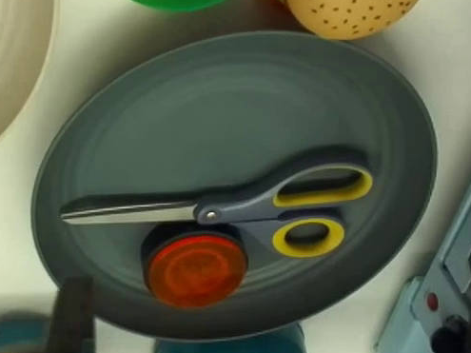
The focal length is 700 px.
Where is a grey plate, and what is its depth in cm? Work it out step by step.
Location: (257, 96)
Edge pixels: (40, 255), (428, 117)
Size in pixels = sqrt((428 - 40)^2 + (255 - 117)^2) = 412 px
Real size ≈ 24.7 cm
Depth = focal length * real size / size in pixels = 700 * 24.7 / 412 = 42.0 cm
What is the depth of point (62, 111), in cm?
40.5
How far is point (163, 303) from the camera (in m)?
0.509
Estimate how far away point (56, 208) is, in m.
0.433
